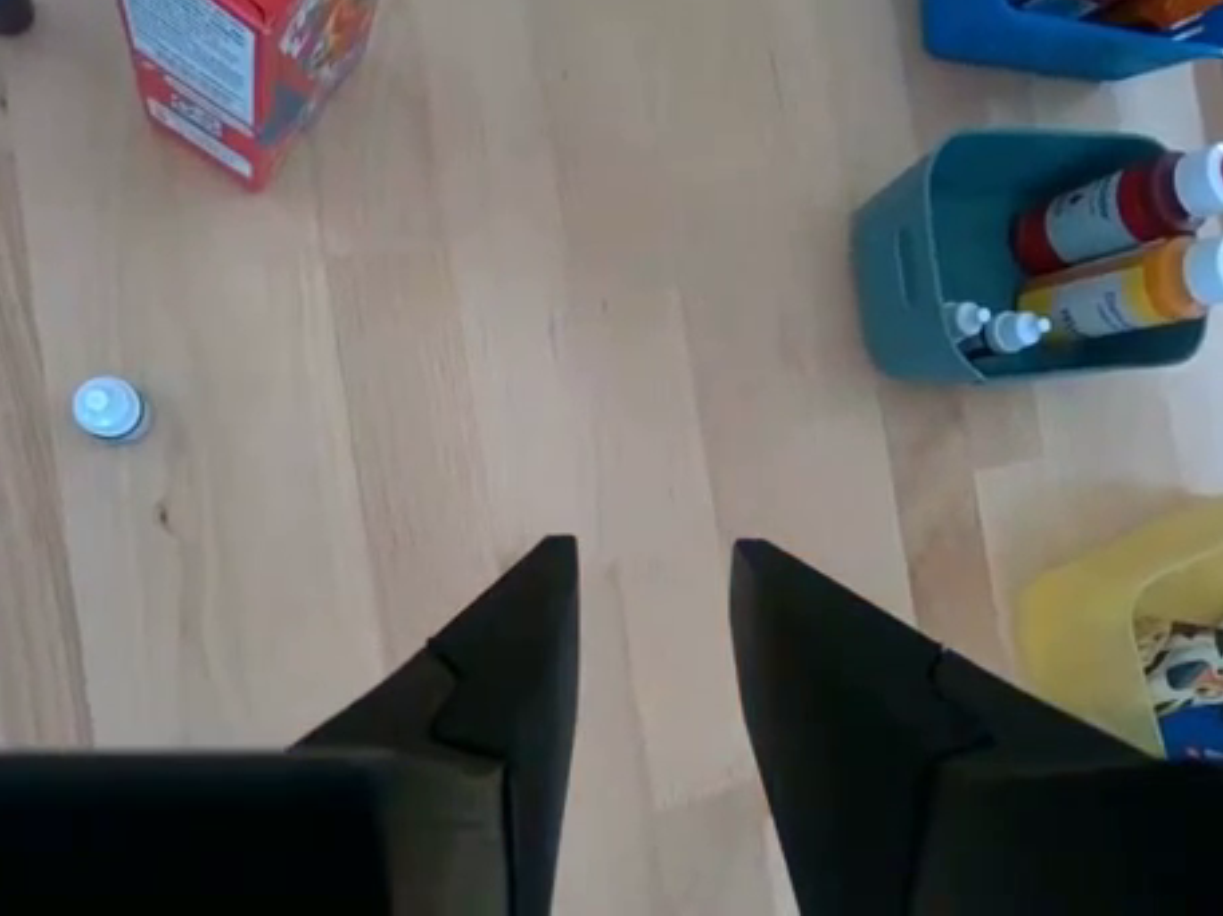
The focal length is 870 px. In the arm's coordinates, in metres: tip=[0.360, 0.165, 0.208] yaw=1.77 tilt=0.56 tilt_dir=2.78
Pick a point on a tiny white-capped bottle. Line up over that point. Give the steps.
Tiny white-capped bottle: at (113, 416)
Spot straight below the gripper: (418, 541)
Offset right in the picture ≈ -0.095 m
Offset up in the picture ≈ 0.038 m
Picture right, in the arm's axes = (cos(yaw), sin(yaw)) = (cos(1.77), sin(1.77)) = (-0.198, 0.980)
Picture up, in the arm's axes = (-sin(yaw), cos(yaw)) = (-0.980, -0.198)
Move = offset right · picture right + offset up · picture up = -0.095 · (-0.198, 0.980) + 0.038 · (-0.980, -0.198) = (-0.018, -0.101) m
New position = tip + move = (0.360, 0.165) + (-0.018, -0.101) = (0.342, 0.064) m
Length of the move = √((-0.018)² + (-0.101)²) = 0.103 m
Already lined up (within 0.02 m)? 0.103 ≥ 0.02, so no
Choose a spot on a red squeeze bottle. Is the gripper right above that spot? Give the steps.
Red squeeze bottle: at (1154, 202)
Spot straight below the gripper: (418, 541)
Offset right in the picture ≈ 0.294 m
Offset up in the picture ≈ 0.143 m
Picture right, in the arm's axes = (cos(yaw), sin(yaw)) = (cos(1.77), sin(1.77)) = (-0.198, 0.980)
Picture up, in the arm's axes = (-sin(yaw), cos(yaw)) = (-0.980, -0.198)
Move = offset right · picture right + offset up · picture up = 0.294 · (-0.198, 0.980) + 0.143 · (-0.980, -0.198) = (-0.198, 0.260) m
New position = tip + move = (0.360, 0.165) + (-0.198, 0.260) = (0.162, 0.425) m
Length of the move = √((-0.198)² + 0.260²) = 0.327 m
Lined up (within 0.02 m)? 0.327 ≥ 0.02, so no
